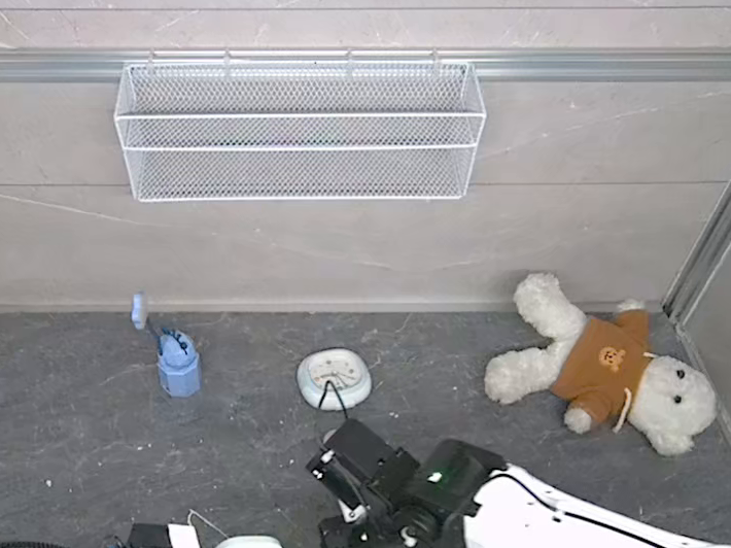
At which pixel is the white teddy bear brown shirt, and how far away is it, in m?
(608, 366), 1.057 m
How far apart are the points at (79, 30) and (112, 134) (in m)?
0.152
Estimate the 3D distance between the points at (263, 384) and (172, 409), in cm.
14.2
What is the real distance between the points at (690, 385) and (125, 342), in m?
0.826
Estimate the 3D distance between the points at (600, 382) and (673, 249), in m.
0.296
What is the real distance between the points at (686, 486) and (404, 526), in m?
0.636
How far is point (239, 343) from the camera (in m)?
1.193
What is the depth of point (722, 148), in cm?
105.3
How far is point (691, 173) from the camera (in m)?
1.074
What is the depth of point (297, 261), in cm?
119.4
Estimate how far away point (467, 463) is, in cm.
58.4
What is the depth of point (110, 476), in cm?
103.5
